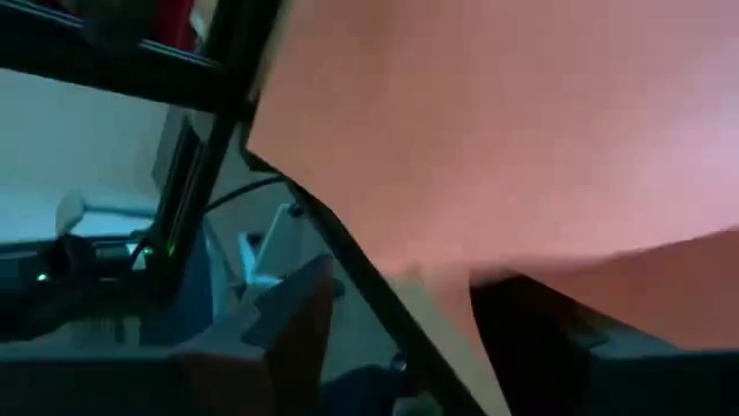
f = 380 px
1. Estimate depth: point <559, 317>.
6.8 centimetres.
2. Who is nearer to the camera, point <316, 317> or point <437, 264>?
Point <316, 317>.
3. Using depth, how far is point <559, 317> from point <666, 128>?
9.4 centimetres.
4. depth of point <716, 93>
11.3 centimetres.
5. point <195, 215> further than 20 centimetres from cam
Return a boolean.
True
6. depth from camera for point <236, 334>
6.1 centimetres.
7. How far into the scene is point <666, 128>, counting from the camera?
12.1 centimetres.
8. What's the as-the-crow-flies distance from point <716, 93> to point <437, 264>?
11.9 centimetres.
